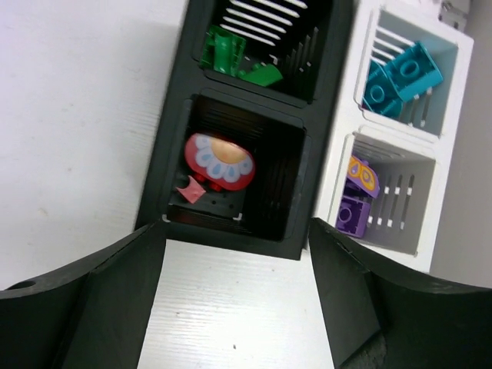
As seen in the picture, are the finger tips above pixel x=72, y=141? No.
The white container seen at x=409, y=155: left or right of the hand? Right.
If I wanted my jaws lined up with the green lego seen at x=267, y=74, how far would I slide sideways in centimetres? Right by 2.3 cm.
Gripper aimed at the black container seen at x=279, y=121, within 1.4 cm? No.
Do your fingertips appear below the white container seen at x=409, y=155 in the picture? Yes.
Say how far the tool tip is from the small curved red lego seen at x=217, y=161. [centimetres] 11.7 cm.
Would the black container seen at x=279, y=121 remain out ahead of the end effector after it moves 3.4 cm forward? Yes.
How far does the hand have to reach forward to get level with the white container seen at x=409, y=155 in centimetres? 8.7 cm.
